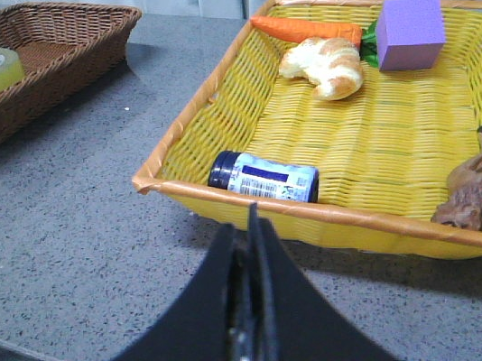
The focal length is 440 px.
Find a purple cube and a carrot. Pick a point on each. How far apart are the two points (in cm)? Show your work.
Purple cube: pixel (412, 40), depth ≈ 48.2 cm
Carrot: pixel (287, 29), depth ≈ 52.9 cm
Offset in the image plane ≈ 13.1 cm
Depth offset = 52.9 - 48.2 = 4.7 cm
Distance = sqrt(offset in the image plane^2 + depth offset^2) = sqrt(13.1^2 + 4.7^2) = 13.9 cm
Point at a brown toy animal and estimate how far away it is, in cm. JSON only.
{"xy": [479, 193], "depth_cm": 30.4}
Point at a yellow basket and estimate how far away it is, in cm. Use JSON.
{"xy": [385, 144], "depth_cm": 42.3}
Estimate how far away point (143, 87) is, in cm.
57.8
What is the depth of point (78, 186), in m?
0.413
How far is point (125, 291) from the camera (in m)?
0.312
